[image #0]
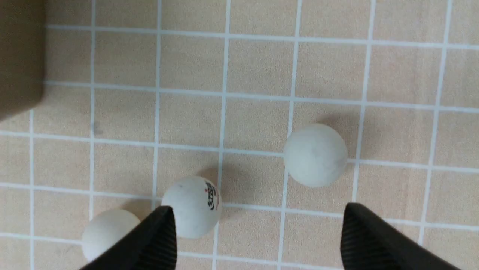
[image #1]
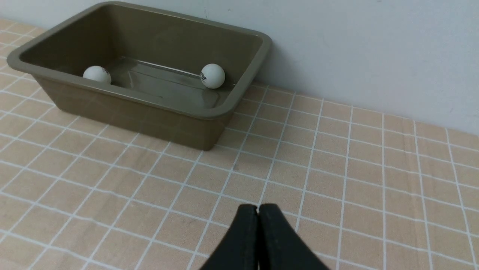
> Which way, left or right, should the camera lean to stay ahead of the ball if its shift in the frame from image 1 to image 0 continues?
right
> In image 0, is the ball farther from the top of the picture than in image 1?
yes
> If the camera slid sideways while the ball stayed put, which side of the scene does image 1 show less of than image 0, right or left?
left
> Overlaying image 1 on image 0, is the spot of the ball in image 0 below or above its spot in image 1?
below
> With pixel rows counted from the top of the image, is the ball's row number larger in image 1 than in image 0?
no
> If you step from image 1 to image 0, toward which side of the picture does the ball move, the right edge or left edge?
right edge
